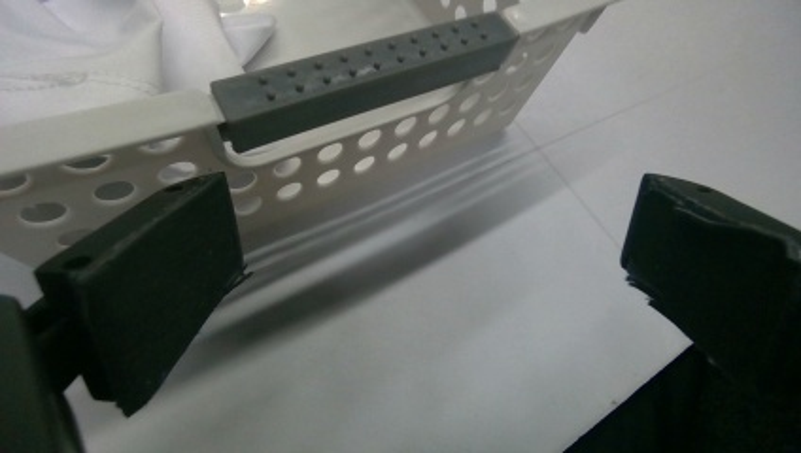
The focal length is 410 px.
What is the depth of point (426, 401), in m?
0.140
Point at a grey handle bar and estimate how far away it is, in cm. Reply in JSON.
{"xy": [365, 78], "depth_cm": 9.0}
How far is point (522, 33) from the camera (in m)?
0.109
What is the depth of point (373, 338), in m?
0.147
